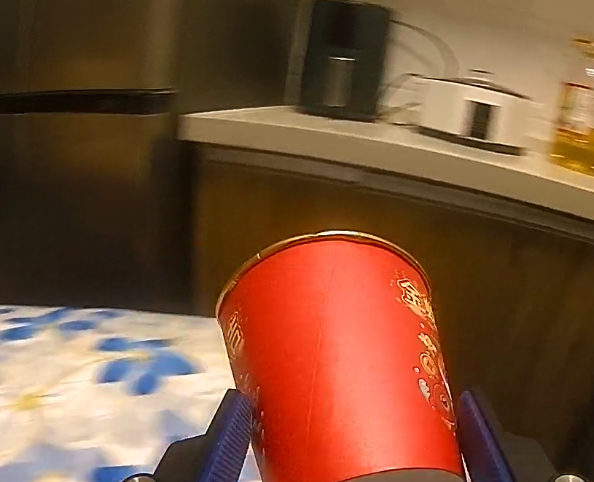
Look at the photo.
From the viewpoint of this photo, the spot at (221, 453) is 0.088 meters away.
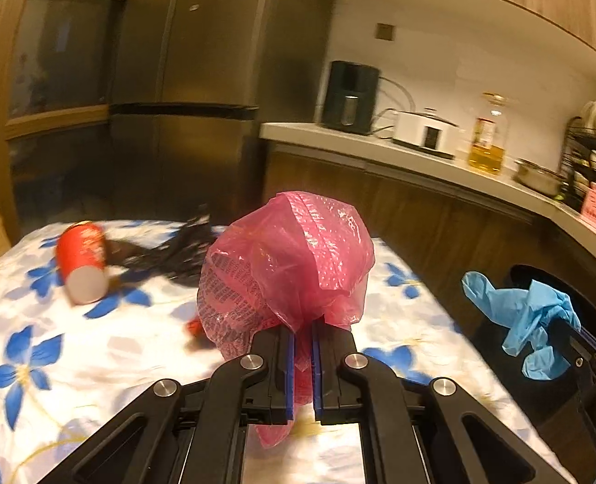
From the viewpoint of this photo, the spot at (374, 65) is 1.128 meters away.
